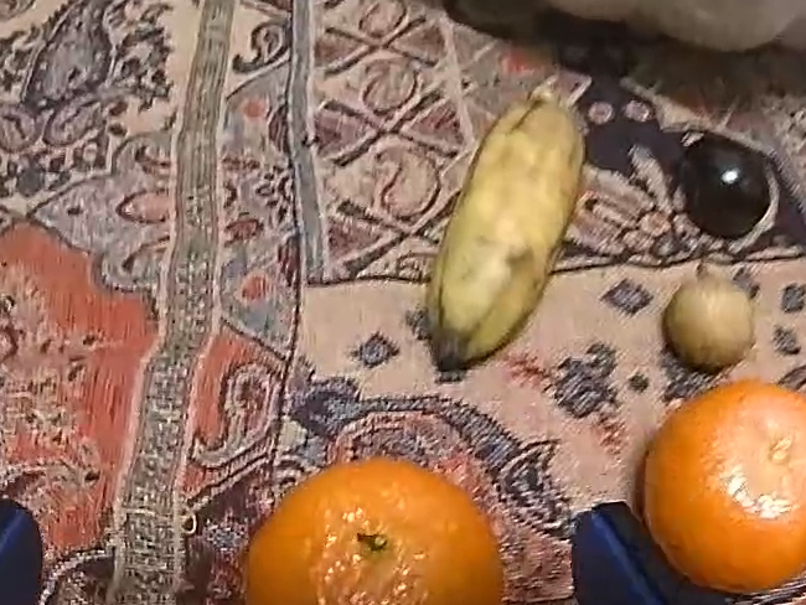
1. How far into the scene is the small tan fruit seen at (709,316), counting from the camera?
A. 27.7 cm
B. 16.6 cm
B
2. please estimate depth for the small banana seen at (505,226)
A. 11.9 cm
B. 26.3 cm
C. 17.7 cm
C
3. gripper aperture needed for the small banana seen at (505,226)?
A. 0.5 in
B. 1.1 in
B
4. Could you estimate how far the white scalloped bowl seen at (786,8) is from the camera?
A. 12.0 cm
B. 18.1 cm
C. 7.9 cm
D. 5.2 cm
B
